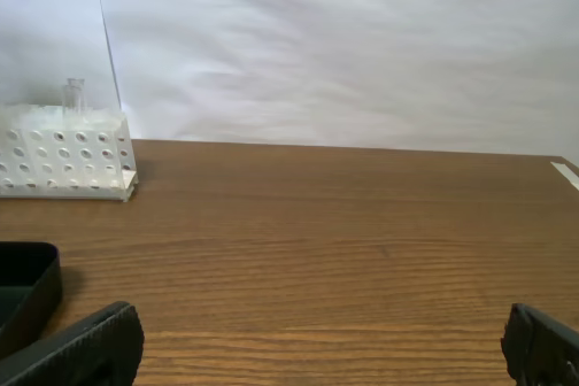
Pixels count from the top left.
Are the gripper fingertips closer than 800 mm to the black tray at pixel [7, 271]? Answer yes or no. Yes
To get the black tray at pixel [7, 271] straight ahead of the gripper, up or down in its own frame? Down
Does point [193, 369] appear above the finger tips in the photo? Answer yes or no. No
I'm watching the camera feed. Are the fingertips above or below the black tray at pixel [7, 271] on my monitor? Below
